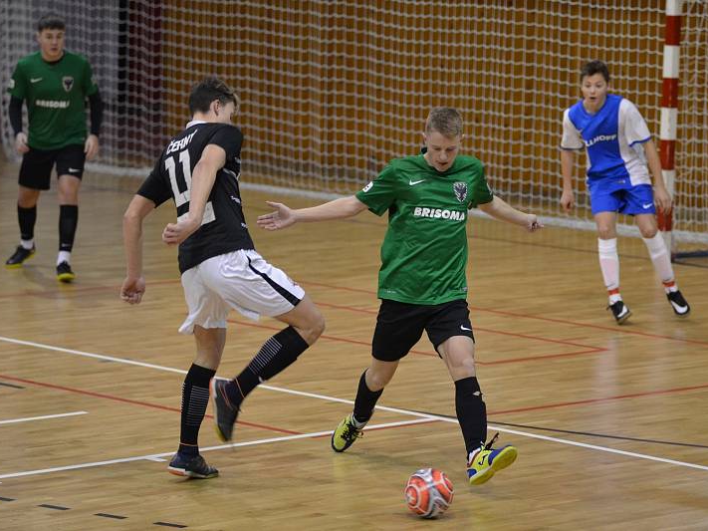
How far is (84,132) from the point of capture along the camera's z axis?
73.7ft

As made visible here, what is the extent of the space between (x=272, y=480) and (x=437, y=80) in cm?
2169

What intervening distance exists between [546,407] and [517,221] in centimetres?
225

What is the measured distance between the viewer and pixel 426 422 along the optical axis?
14.1m

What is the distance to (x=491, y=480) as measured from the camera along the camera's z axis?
12.2 metres

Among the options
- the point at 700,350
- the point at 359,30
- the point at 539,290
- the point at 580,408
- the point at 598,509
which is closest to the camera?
the point at 598,509

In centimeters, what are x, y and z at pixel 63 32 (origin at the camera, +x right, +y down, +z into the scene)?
(-217, -174, 2240)

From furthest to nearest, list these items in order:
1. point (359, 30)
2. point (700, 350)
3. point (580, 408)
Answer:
point (359, 30), point (700, 350), point (580, 408)

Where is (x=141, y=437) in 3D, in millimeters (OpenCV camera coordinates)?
(-946, 768, 13357)

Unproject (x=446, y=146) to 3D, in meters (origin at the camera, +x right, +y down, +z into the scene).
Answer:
(0.37, -0.47, 11.98)

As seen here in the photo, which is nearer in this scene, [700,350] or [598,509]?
[598,509]

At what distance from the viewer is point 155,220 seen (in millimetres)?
28453

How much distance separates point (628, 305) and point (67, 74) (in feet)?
15.2

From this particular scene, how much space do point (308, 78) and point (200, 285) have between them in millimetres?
24819

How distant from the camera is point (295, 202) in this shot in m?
31.0

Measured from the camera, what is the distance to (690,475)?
12323 millimetres

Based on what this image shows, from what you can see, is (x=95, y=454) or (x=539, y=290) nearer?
(x=95, y=454)

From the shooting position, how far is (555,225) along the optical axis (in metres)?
29.0

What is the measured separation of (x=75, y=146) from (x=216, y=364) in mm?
10317

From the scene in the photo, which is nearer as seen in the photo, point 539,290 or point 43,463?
point 43,463

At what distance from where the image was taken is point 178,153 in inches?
469

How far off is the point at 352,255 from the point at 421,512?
45.2ft

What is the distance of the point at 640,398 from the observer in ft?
50.0
